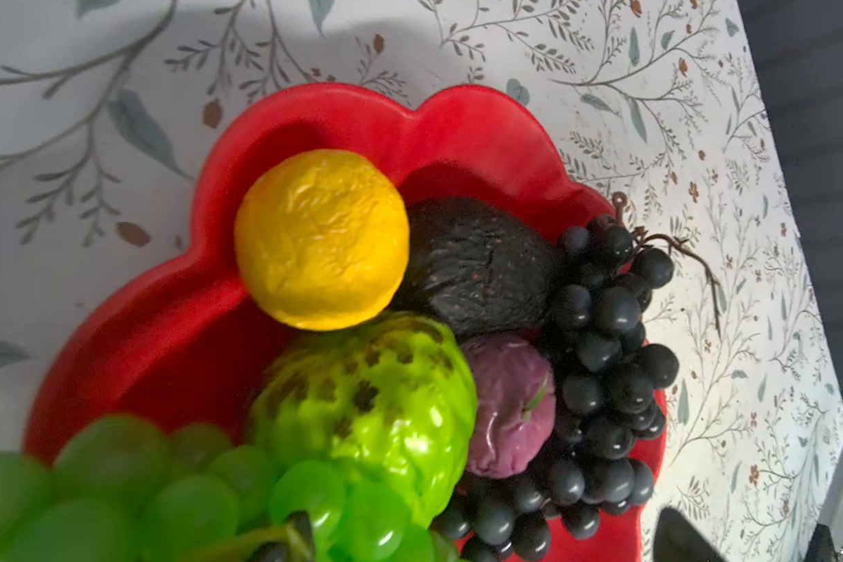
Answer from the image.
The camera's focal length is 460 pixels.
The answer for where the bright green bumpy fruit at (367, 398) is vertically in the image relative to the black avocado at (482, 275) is down.
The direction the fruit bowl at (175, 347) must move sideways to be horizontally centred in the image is right.
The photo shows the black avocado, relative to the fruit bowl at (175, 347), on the right.
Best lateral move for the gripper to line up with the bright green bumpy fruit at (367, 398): left.
